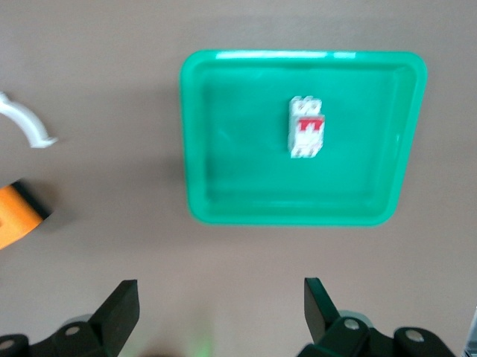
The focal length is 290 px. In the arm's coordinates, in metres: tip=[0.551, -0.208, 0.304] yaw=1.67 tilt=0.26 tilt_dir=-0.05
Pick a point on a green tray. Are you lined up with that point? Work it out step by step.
Green tray: at (223, 201)
Going straight down, the gripper lands at: (238, 145)
Gap right in the picture ≈ -0.026 m
Gap up in the picture ≈ -0.097 m
Picture right, in the arm's axes = (cos(yaw), sin(yaw)) = (cos(1.67), sin(1.67)) = (-0.099, 0.995)
Picture up, in the arm's axes = (-sin(yaw), cos(yaw)) = (-0.995, -0.099)
Move = gap right * picture right + gap up * picture up = -0.026 * (-0.099, 0.995) + (-0.097) * (-0.995, -0.099) = (0.099, -0.016) m
Goal = tip + move = (0.551, -0.208) + (0.099, -0.016) = (0.650, -0.224) m
Distance to move = sqrt(0.099^2 + (-0.016)^2) = 0.100 m
Lined up (within 0.02 m)? 0.100 >= 0.02, so no
